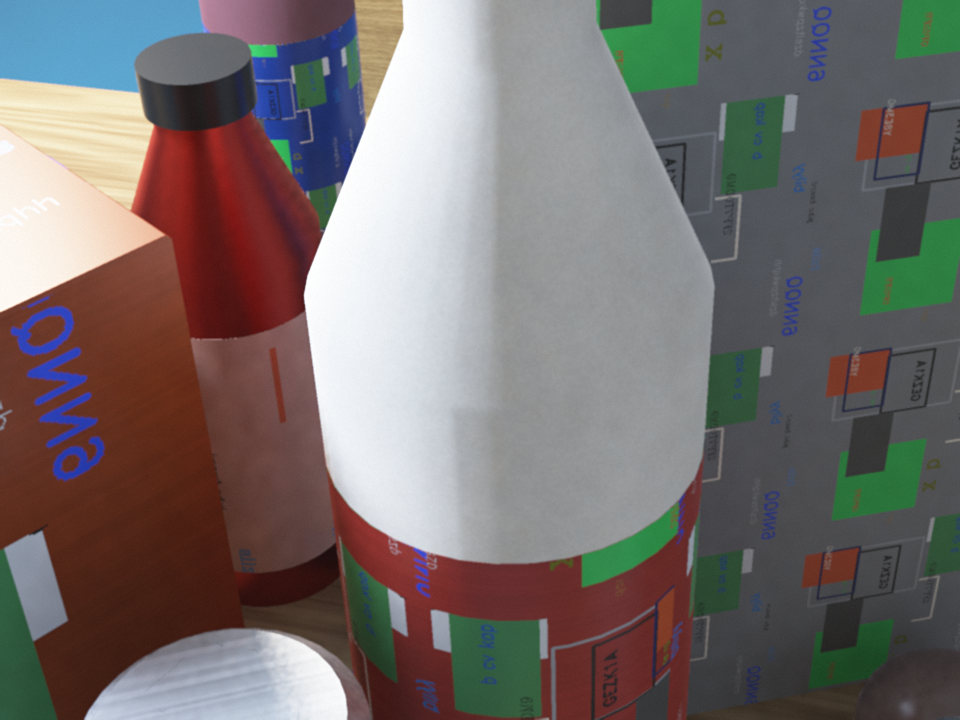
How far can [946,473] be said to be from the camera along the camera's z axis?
399 mm

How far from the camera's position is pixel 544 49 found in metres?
0.242

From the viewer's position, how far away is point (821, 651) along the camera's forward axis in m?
0.432

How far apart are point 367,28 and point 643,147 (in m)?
1.603

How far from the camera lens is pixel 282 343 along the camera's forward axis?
423 millimetres

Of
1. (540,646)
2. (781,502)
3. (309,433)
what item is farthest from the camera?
(309,433)

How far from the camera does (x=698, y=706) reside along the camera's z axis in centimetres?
43.6

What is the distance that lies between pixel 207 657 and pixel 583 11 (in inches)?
5.32

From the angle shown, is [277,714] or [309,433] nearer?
[277,714]

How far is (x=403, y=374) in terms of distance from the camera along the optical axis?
0.852ft

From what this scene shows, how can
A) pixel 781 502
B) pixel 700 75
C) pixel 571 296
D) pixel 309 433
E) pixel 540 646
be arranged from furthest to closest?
pixel 309 433 > pixel 781 502 > pixel 700 75 > pixel 540 646 > pixel 571 296

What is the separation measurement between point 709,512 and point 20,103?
0.491m

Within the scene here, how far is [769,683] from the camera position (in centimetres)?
43.6

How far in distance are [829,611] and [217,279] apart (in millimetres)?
189

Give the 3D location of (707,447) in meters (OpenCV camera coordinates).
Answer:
(0.056, 0.021, 0.377)

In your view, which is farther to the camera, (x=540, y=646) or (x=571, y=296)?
(x=540, y=646)

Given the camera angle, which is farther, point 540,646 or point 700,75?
point 700,75

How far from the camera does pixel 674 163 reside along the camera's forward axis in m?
0.326

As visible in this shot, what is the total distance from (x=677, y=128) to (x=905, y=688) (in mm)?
165

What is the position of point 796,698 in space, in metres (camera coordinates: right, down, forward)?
(0.091, 0.097, 0.441)

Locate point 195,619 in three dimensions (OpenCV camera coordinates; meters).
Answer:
(-0.062, 0.057, 0.337)

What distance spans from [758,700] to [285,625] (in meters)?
0.144

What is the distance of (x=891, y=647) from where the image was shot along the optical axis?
437 millimetres
